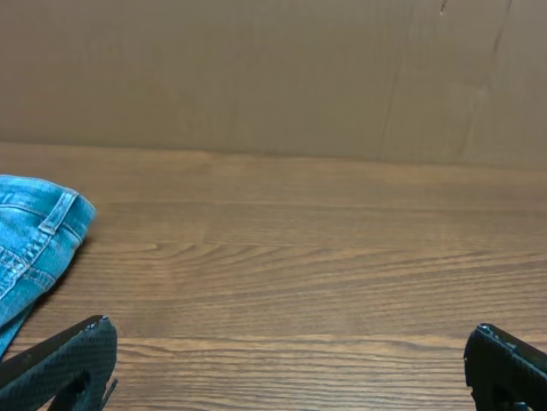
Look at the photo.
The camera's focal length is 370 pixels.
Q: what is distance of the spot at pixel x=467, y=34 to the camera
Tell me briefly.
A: The spot at pixel x=467, y=34 appears at a camera distance of 53 cm.
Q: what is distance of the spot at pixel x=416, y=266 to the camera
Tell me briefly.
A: The spot at pixel x=416, y=266 appears at a camera distance of 39 cm.
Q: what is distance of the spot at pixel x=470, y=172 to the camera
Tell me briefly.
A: The spot at pixel x=470, y=172 appears at a camera distance of 61 cm.
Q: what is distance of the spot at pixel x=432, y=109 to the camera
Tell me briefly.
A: The spot at pixel x=432, y=109 appears at a camera distance of 59 cm.
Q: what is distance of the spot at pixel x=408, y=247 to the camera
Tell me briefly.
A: The spot at pixel x=408, y=247 appears at a camera distance of 42 cm.
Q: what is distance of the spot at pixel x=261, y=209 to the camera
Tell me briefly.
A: The spot at pixel x=261, y=209 appears at a camera distance of 47 cm.
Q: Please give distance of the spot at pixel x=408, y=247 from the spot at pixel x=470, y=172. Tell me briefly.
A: From the spot at pixel x=408, y=247 to the spot at pixel x=470, y=172 it is 28 cm.
